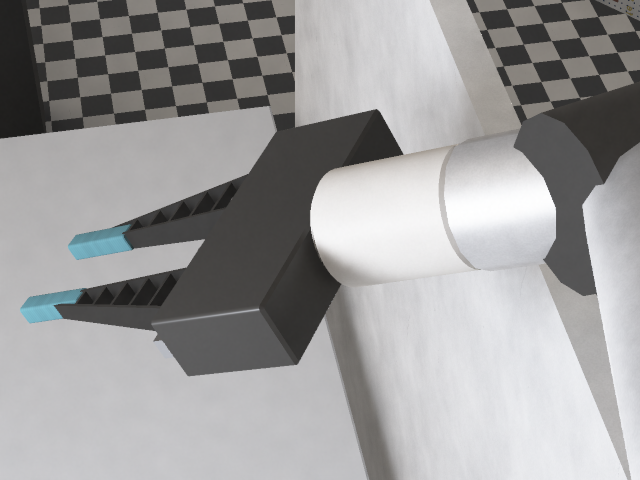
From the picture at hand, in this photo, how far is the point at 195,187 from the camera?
1.271m

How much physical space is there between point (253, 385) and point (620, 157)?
2.220ft

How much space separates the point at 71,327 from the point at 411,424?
12.27 inches

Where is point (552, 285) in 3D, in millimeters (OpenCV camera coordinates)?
(104, 20, 642)

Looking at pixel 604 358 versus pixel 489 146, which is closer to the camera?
pixel 489 146

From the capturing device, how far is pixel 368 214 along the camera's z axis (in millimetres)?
553

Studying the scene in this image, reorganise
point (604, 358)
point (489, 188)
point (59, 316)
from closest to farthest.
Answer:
point (489, 188), point (604, 358), point (59, 316)

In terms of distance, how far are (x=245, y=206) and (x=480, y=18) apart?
188.5 centimetres

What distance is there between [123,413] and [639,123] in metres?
0.690

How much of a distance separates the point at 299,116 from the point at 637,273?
37.79 inches

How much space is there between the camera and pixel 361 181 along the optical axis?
1.840 feet

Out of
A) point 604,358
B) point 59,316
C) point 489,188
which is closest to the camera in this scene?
point 489,188

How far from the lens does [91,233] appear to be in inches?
27.40

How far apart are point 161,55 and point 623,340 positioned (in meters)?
2.028

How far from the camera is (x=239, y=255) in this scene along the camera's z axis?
1.904ft

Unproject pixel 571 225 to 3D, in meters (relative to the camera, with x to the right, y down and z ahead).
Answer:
(0.088, -0.005, 0.500)

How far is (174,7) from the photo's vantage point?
244.9cm

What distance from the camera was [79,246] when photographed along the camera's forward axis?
2.276 feet

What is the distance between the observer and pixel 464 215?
52.8cm

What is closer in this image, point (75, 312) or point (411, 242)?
point (411, 242)

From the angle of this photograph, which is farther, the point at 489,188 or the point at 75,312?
the point at 75,312

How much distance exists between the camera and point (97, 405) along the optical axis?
1.103 meters

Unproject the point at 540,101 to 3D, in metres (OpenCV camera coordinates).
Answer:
(0.353, -0.222, 2.289)
